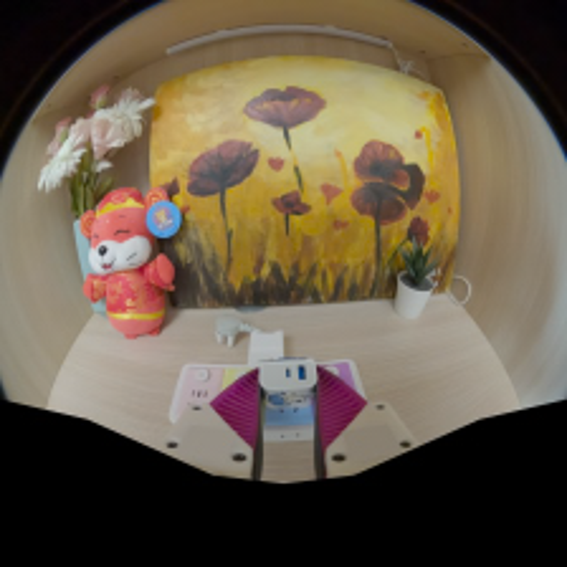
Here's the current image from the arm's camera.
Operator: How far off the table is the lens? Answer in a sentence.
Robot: The camera is at 223 millimeters.
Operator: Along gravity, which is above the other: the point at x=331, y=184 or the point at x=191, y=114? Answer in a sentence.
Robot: It's the point at x=191, y=114.
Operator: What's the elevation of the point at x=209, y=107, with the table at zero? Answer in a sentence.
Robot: It's 310 millimeters up.
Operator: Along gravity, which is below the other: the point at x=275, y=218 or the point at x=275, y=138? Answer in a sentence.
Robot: It's the point at x=275, y=218.
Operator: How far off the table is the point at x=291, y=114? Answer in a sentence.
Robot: Its height is 279 millimeters.
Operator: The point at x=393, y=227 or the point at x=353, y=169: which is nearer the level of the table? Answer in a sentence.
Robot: It's the point at x=393, y=227.
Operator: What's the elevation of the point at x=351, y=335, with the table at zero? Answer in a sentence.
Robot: It's 0 millimeters up.
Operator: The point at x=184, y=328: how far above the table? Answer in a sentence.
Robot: It's 0 millimeters up.
